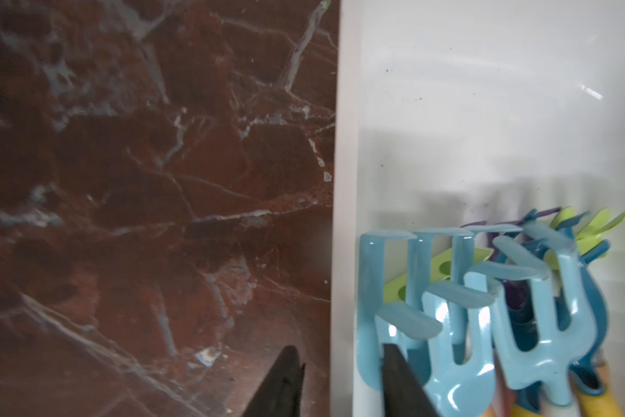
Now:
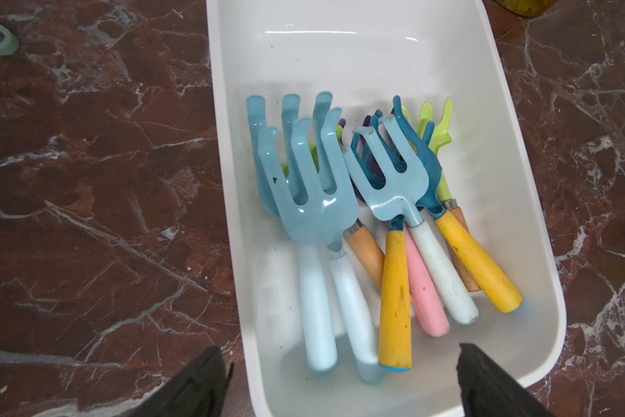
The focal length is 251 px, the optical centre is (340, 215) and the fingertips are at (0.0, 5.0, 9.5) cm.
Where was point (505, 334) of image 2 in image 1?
out of view
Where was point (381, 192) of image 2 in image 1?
[528, 355]
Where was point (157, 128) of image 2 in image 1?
[203, 188]
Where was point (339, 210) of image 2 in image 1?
[470, 390]
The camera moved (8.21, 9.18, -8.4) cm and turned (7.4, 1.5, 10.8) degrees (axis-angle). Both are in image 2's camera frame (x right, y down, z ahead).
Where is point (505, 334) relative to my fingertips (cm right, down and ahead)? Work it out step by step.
In image 1: out of view, so can't triangulate
Depth ≈ 22.5 cm
Right of the camera ≈ 14.8 cm
Down from the camera ≈ 10.0 cm
From the fingertips = (right, down, depth) - fingertips = (14.8, 10.0, 22.5) - (0.0, 5.0, 9.5) = (14.8, 5.0, 13.0) cm
Between the fingers? no
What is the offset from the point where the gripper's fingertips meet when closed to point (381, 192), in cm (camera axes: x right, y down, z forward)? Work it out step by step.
In image 1: (528, 355)
Lens distortion: small
Without the rotation = (528, 355) rotated by (-7.4, -1.5, -10.8) degrees = (558, 356)
Shift in x = 558 - 381 = 177 px
Pixels from centre = 558 - 340 = 218 px
Depth = (focal length * move right - pixels from centre * move ahead) / shift = (251 * 8.21 - 218 * (-8.4)) / 177 = (2060.71 - (-1831.2)) / 177 = 3891.91 / 177 = 22.0 cm
Right of the camera = (x - centre x) * depth / focal length = (381 - 340) * 22.0 / 251 = 3.6 cm
Down from the camera = (y - centre y) * depth / focal length = (192 - 215) * 22.0 / 251 = -2.0 cm
From the fingertips = (right, down, depth) - fingertips = (3.6, -2.0, 22.0) - (0.0, 5.0, 9.5) = (3.6, -7.0, 12.5) cm
Between the fingers? no
